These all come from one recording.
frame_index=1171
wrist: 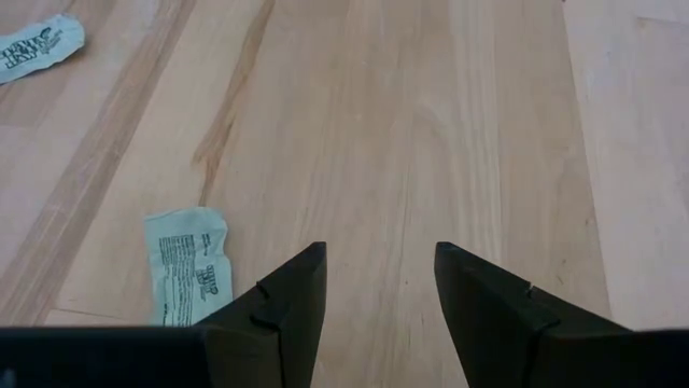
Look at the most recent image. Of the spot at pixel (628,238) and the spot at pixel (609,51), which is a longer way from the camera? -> The spot at pixel (609,51), I'd say.
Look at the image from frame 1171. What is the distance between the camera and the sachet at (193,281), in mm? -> Roughly 145 mm.
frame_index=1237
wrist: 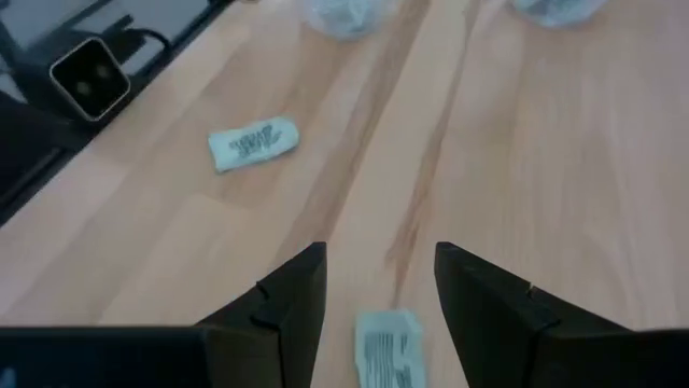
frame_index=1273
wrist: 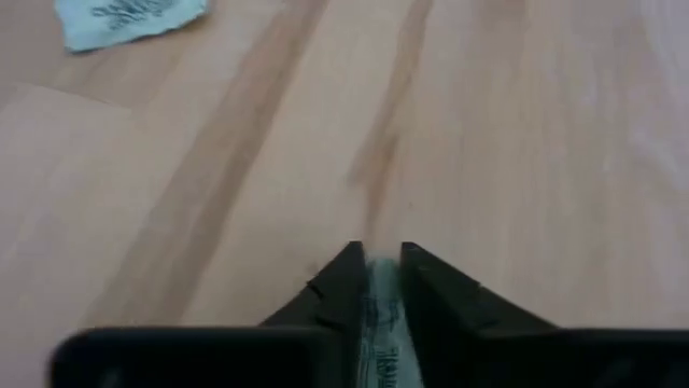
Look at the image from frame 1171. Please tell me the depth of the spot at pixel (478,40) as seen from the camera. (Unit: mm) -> The depth is 213 mm.
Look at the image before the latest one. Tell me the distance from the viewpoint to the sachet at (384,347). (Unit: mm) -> 166 mm, roughly.
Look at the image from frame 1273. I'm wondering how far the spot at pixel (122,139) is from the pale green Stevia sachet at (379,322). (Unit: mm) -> About 103 mm.
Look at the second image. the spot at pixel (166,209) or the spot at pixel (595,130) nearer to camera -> the spot at pixel (166,209)
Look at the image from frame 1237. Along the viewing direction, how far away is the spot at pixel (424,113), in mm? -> It's about 257 mm away.
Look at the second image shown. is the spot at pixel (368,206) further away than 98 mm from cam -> yes
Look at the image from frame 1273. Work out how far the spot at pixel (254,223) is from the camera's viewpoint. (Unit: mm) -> The camera is 109 mm from the spot at pixel (254,223).
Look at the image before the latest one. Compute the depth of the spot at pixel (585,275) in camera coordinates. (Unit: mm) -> Roughly 189 mm from the viewpoint.
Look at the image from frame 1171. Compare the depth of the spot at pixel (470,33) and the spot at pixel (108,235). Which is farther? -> The spot at pixel (470,33).
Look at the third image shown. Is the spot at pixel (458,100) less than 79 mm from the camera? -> no
